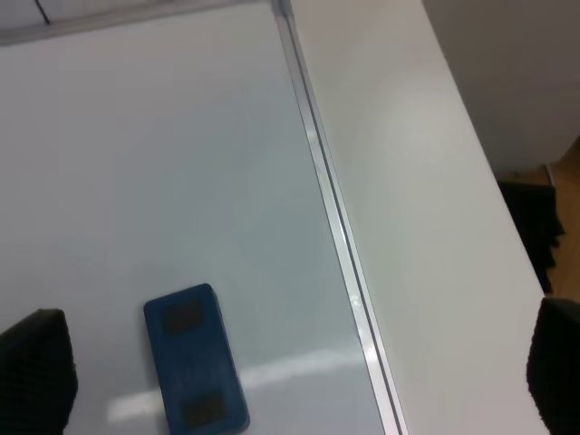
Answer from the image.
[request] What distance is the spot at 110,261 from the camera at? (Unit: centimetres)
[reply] 46.7 centimetres.
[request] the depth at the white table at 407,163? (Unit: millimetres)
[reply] 502 millimetres.
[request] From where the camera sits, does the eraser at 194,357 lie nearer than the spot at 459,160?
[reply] Yes.
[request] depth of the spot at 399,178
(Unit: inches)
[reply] 19.5 inches.
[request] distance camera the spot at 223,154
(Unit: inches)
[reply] 20.0 inches.
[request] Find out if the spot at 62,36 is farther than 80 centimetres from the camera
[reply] No.
